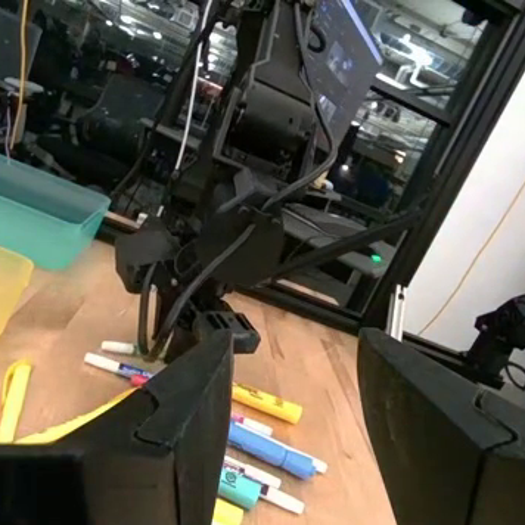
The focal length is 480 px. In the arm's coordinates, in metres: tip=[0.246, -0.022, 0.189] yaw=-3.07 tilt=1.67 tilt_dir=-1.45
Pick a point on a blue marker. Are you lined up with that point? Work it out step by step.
Blue marker: at (251, 441)
Where the gripper would land if it went straight down: below the image
Gap right in the image ≈ 0.065 m
Gap up in the image ≈ 0.254 m
Image right, in the arm's axes = (cos(yaw), sin(yaw)) = (cos(-3.07), sin(-3.07)) = (-0.997, -0.072)
Image up, in the arm's axes = (-sin(yaw), cos(yaw)) = (0.072, -0.997)
Move = gap right × image right + gap up × image up = 0.065 × (-0.997, -0.072) + 0.254 × (0.072, -0.997) = (-0.047, -0.258) m
Goal = tip + move = (0.246, -0.022) + (-0.047, -0.258) = (0.199, -0.280) m
Length of the move = √((-0.047)² + (-0.258)²) = 0.262 m
Lined up (within 0.02 m)? 0.262 ≥ 0.02, so no
